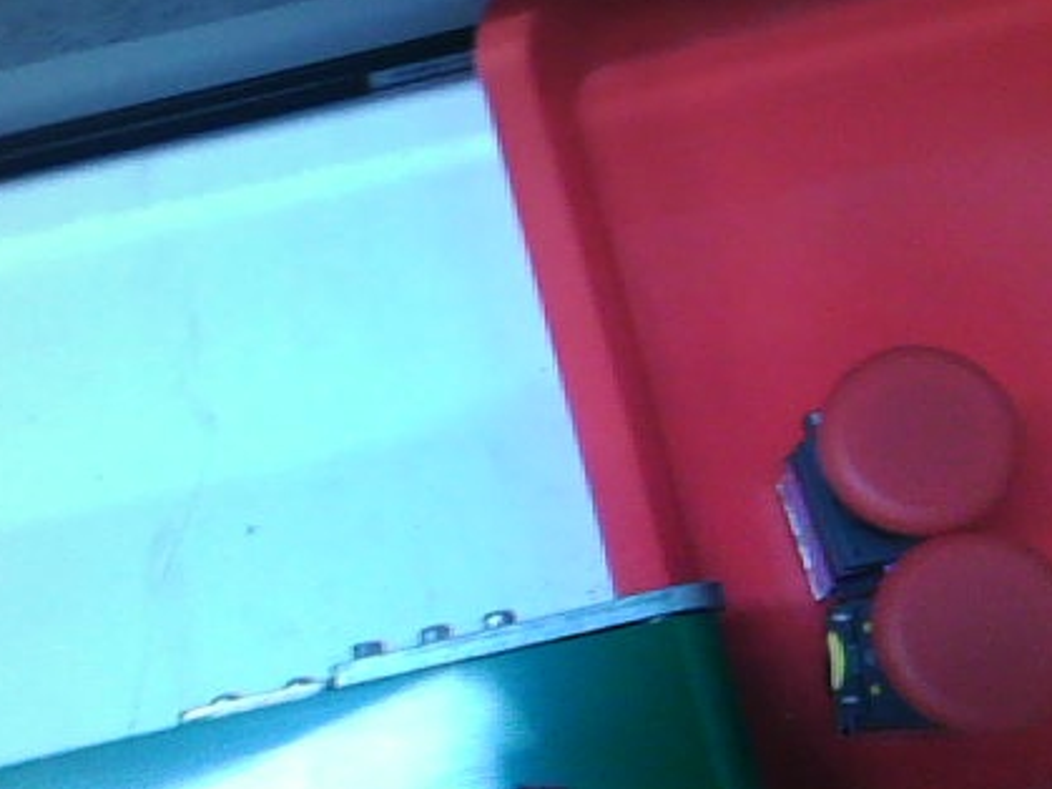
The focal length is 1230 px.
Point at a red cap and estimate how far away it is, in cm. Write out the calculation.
Position in the image: (920, 435)
Edges: (829, 397), (1006, 486)
Size in pixels = √((1006 − 829)² + (486 − 397)²) = 198 px
Real size ≈ 3.7 cm
Distance = focal length × real size / size in pixels = 1230 × 3.7 / 198 = 23.0 cm
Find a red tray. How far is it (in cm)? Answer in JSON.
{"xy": [782, 184], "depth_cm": 33.5}
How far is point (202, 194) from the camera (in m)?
0.350
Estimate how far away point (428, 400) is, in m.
0.332
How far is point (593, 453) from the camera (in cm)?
29.3
